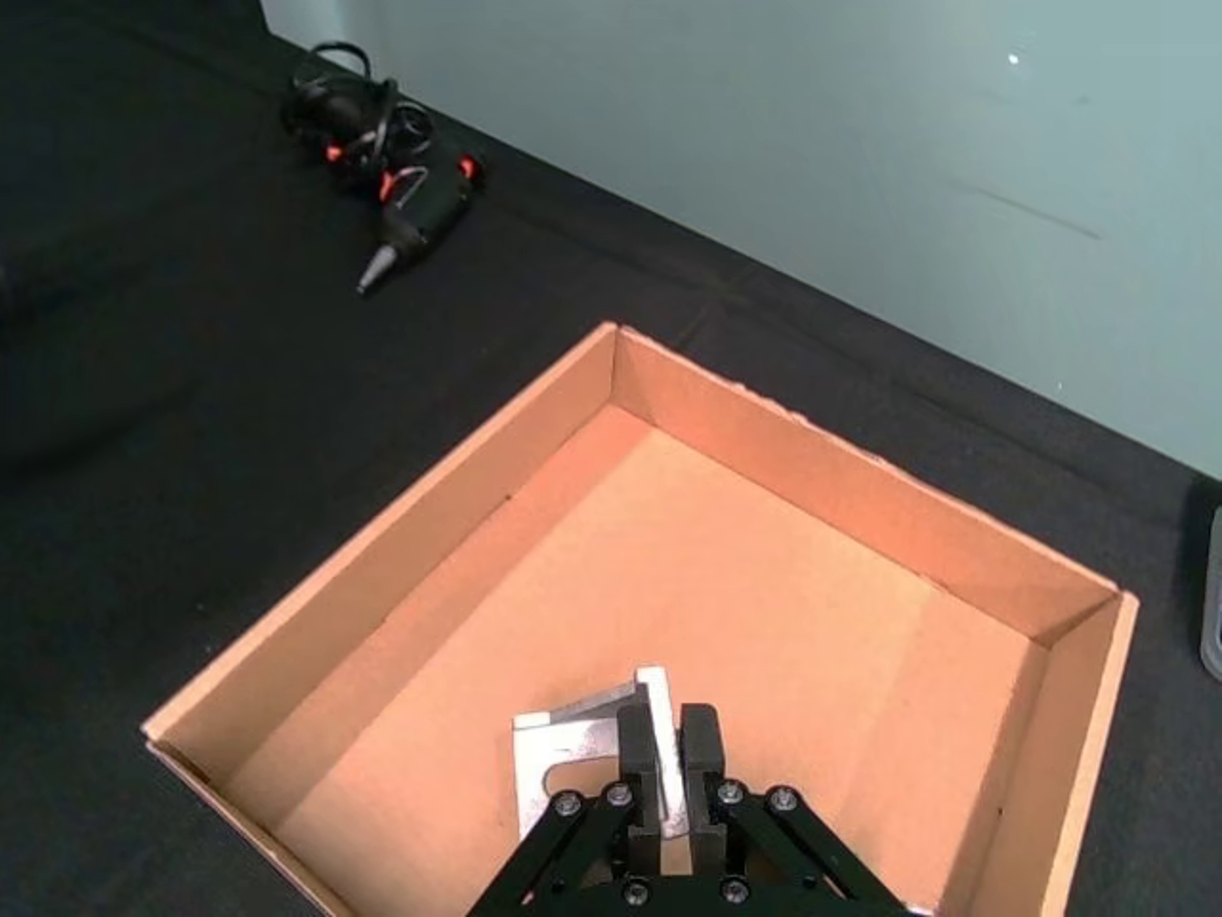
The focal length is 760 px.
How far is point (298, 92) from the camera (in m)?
0.38
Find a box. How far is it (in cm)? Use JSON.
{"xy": [909, 663], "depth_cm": 24.9}
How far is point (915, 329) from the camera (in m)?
0.67
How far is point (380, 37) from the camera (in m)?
0.87
